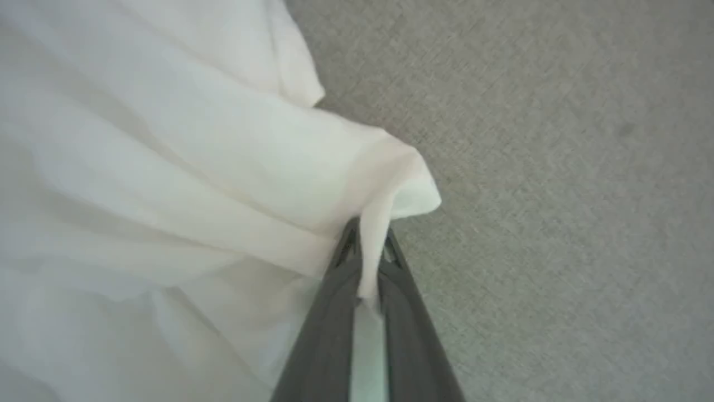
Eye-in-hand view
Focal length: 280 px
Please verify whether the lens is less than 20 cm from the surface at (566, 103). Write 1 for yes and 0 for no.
1
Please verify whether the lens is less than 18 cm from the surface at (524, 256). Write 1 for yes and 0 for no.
1
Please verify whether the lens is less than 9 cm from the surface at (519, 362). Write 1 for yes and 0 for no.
0
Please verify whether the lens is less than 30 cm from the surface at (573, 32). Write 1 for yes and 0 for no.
1
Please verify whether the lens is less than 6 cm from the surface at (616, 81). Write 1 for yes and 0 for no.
0
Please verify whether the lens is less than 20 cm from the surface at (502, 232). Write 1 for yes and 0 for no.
1
